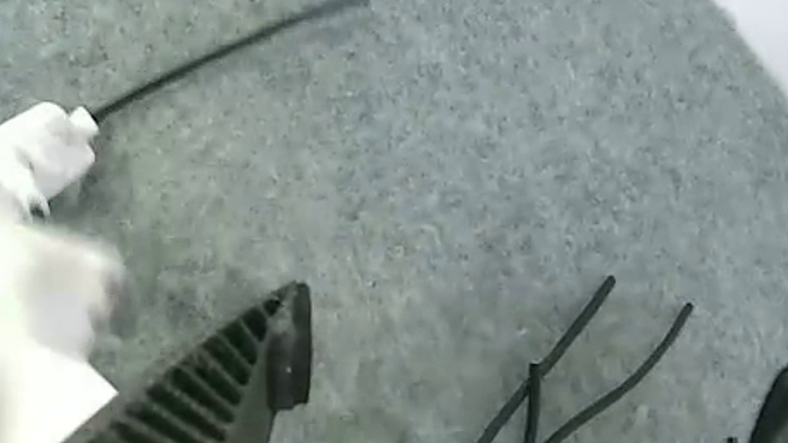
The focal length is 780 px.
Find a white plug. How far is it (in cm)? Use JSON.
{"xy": [6, 174], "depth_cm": 28.6}
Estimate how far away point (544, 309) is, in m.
0.38
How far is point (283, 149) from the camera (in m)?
0.35
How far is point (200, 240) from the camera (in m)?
0.33
